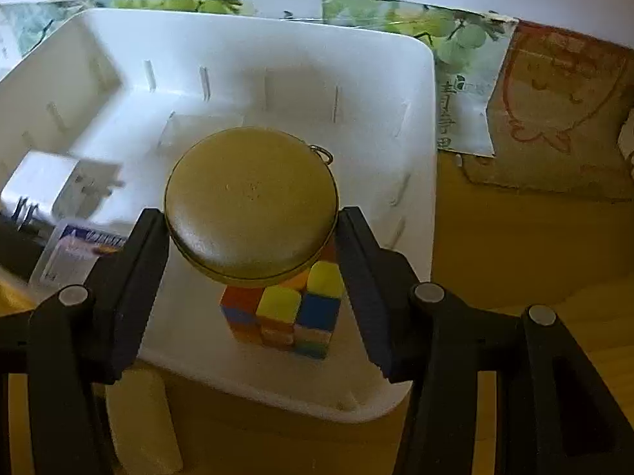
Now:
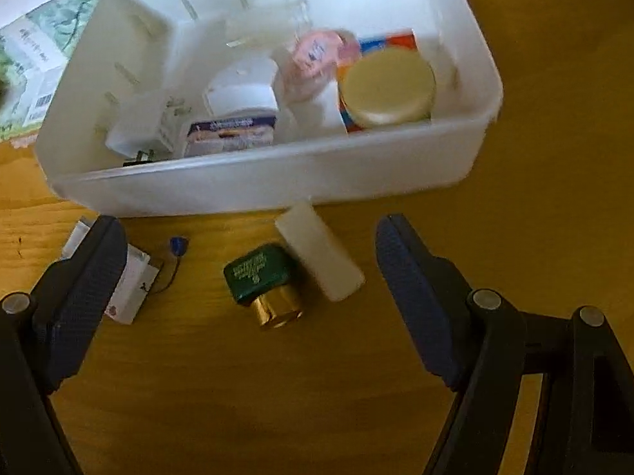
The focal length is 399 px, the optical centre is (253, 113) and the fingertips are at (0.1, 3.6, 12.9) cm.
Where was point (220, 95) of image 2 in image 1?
[123, 195]
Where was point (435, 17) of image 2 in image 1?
[399, 208]
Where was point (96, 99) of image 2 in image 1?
[14, 133]
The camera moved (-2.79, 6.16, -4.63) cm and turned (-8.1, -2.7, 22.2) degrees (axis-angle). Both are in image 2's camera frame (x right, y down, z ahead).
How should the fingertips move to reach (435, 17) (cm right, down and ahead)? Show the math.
Same point in image 1: (399, 208)
Lens distortion: too large to triangulate
Depth ≈ 28.8 cm
Right of the camera ≈ 14.6 cm
Down from the camera ≈ -7.7 cm
Offset = (right, down, depth) - fingertips = (14.6, -7.7, 28.8) - (0.1, 3.6, 12.9) = (14.5, -11.3, 15.9) cm
Between the fingers? no
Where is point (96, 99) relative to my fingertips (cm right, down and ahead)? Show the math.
Same point in image 1: (14, 133)
Lens distortion: too large to triangulate
Depth ≈ 34.0 cm
Right of the camera ≈ -14.1 cm
Down from the camera ≈ -1.3 cm
Offset = (right, down, depth) - fingertips = (-14.1, -1.3, 34.0) - (0.1, 3.6, 12.9) = (-14.2, -4.9, 21.1) cm
Between the fingers? no
